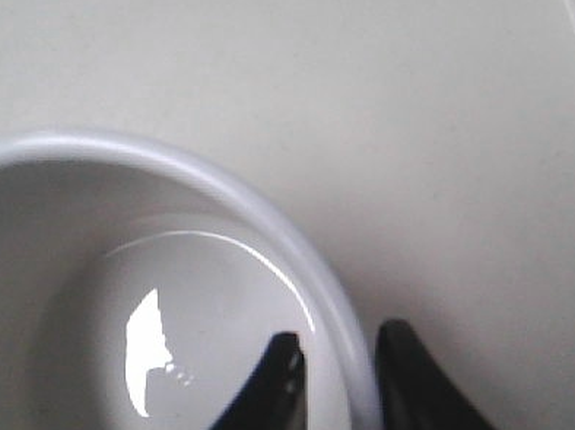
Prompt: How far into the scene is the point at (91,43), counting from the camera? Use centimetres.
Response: Roughly 20.1 cm.

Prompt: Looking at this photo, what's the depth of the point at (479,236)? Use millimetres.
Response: Estimated at 191 mm.

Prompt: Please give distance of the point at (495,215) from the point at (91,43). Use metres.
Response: Straight line: 0.120 m.

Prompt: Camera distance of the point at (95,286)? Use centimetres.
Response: About 18.2 cm from the camera.

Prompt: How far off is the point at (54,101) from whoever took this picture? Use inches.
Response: The camera is 7.9 in from the point at (54,101).

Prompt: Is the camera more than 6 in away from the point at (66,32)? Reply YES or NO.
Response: YES

